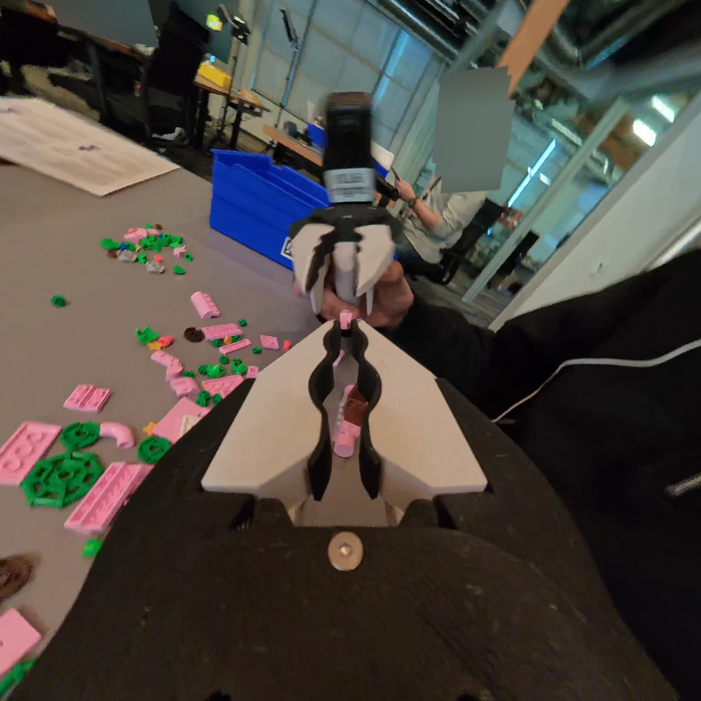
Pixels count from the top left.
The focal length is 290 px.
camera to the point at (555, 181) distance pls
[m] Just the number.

3.274

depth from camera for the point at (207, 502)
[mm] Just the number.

61

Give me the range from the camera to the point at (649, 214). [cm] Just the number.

234.2

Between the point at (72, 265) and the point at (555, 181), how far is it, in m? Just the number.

4.329

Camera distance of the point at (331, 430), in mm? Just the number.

255

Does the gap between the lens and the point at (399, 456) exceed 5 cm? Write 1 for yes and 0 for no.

1

